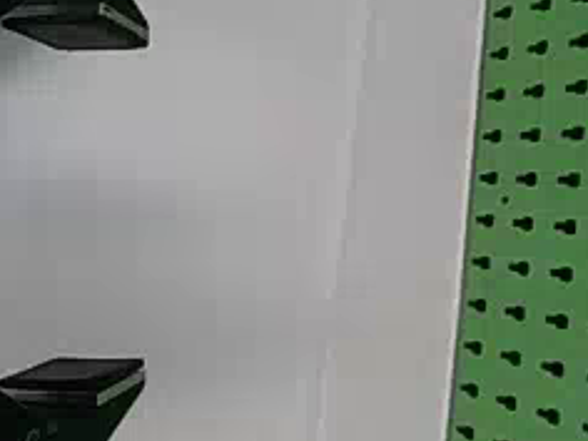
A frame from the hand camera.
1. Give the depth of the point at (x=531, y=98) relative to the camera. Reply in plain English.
The depth of the point at (x=531, y=98) is 63.1 cm.
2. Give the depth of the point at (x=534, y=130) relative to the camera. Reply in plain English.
The depth of the point at (x=534, y=130) is 63.4 cm.
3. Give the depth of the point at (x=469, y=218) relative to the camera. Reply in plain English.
The depth of the point at (x=469, y=218) is 66.9 cm.
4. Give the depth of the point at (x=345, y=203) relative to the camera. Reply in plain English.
The depth of the point at (x=345, y=203) is 52.7 cm.
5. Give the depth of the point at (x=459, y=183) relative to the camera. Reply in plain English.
The depth of the point at (x=459, y=183) is 65.9 cm.
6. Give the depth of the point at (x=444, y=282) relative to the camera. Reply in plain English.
The depth of the point at (x=444, y=282) is 64.5 cm.
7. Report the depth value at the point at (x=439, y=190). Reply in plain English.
From where the picture was taken, the point at (x=439, y=190) is about 63.2 cm away.
